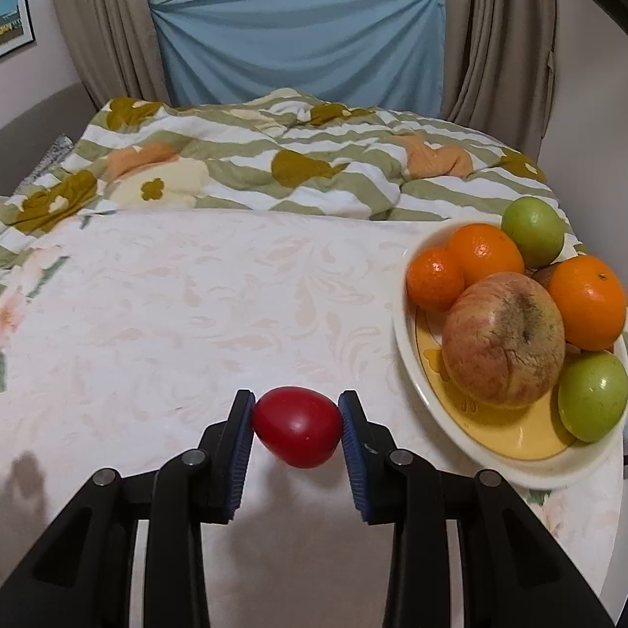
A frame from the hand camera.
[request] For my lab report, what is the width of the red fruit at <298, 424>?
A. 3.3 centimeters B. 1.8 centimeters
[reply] A
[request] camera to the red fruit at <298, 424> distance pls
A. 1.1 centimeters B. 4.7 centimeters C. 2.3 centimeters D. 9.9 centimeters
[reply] D
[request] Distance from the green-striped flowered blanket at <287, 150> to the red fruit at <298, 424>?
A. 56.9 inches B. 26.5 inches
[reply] B
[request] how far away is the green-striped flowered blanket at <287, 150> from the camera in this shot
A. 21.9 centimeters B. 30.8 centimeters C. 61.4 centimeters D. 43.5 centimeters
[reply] C
